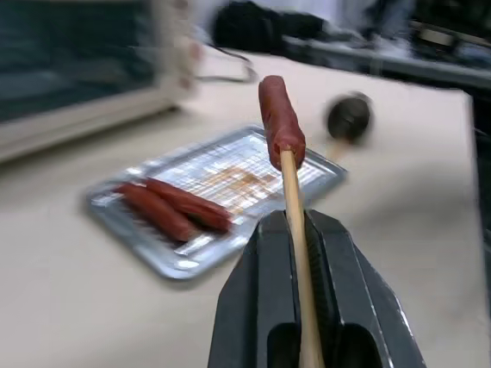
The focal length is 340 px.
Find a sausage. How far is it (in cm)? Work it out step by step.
Pixel: (280, 121)
Edge pixels: (263, 126), (297, 119)
Size in pixels = √((297 - 263)² + (126 - 119)²) = 35 px
True size ≈ 1.5 cm
Depth = focal length × true size / size in pixels = 340 × 1.5 / 35 = 14.6 cm
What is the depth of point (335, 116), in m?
0.435
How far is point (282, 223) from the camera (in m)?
0.085
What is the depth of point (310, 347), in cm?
6.8
